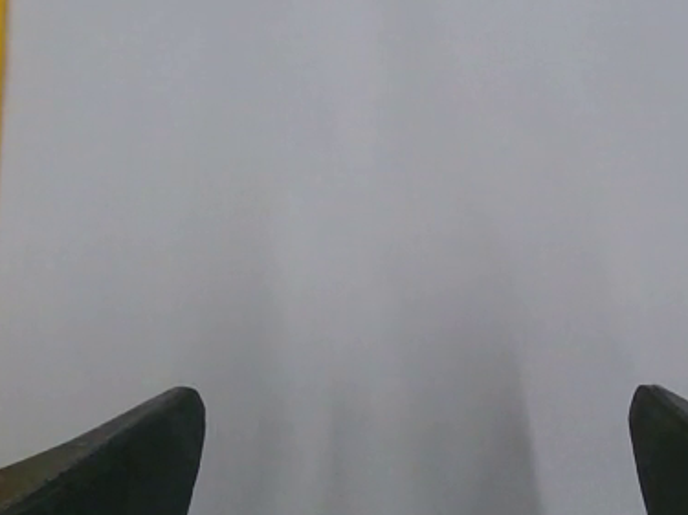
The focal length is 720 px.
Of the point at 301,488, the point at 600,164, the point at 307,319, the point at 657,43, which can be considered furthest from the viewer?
the point at 657,43

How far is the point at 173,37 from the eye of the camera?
0.25 meters

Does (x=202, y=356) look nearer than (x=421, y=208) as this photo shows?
Yes

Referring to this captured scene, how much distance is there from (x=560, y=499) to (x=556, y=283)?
66mm

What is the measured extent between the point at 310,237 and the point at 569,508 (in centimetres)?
11.0

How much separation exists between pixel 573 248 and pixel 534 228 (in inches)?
0.55

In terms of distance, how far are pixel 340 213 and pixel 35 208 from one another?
0.09 meters

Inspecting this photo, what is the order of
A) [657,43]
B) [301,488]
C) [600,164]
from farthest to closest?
[657,43] → [600,164] → [301,488]

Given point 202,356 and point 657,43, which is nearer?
point 202,356

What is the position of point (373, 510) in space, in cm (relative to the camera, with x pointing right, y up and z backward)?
(0.8, -6.8, -18.9)

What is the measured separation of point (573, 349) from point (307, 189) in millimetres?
96

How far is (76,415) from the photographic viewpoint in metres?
0.20

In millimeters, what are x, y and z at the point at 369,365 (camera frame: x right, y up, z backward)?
(8, -31, -206)

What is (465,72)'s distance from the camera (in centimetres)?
25.2

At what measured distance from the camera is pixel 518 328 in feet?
0.69

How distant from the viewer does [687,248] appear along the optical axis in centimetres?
22.4

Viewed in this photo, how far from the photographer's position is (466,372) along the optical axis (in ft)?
0.67

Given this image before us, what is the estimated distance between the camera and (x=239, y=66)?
25.0 cm

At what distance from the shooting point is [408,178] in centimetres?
23.3

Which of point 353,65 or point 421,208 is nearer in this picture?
point 421,208

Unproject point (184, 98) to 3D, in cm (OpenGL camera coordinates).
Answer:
(-5.1, 5.1, -24.4)

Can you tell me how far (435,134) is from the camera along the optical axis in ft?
0.79

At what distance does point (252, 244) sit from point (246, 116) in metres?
0.05
